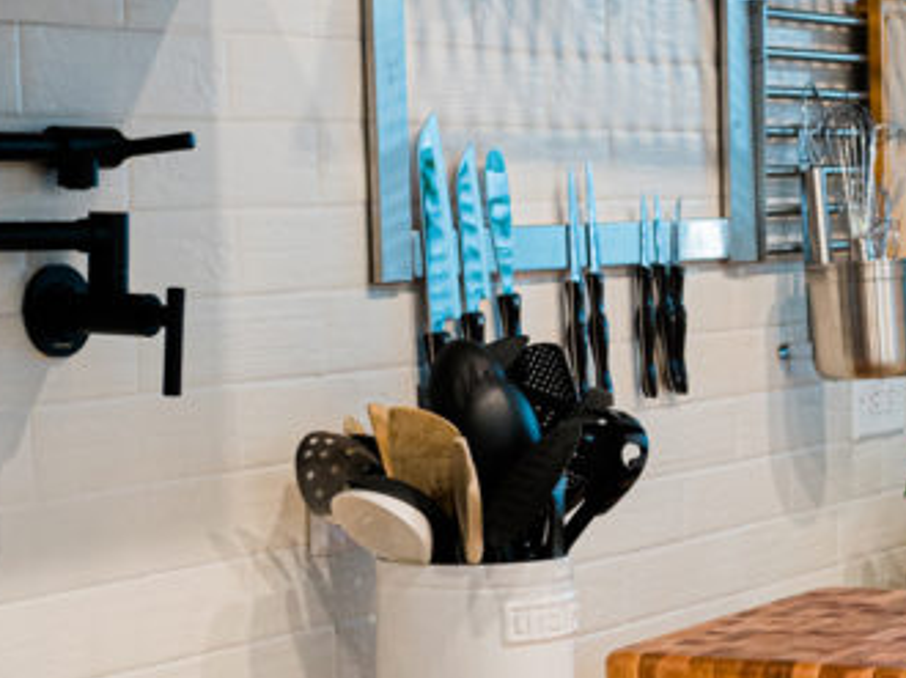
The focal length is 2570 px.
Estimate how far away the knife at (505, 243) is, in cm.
230.5
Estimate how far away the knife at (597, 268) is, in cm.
246.5
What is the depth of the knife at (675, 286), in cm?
260.9
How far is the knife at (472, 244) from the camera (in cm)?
227.7
